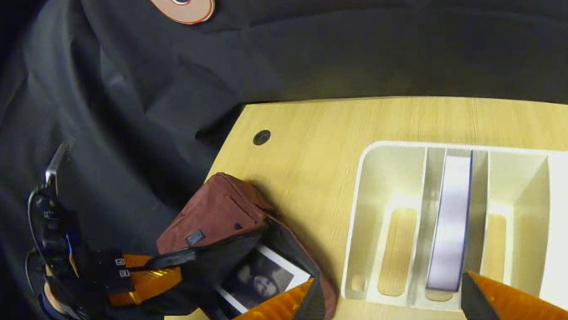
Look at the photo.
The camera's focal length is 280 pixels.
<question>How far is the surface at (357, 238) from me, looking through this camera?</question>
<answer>33.3cm</answer>
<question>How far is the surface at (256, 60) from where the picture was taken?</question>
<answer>57.6cm</answer>
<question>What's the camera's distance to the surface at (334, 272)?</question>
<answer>43.7cm</answer>
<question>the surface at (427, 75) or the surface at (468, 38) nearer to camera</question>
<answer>The surface at (468, 38)</answer>
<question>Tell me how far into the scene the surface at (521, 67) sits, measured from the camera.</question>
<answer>31.3cm</answer>
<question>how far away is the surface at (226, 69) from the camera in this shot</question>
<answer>63.6cm</answer>
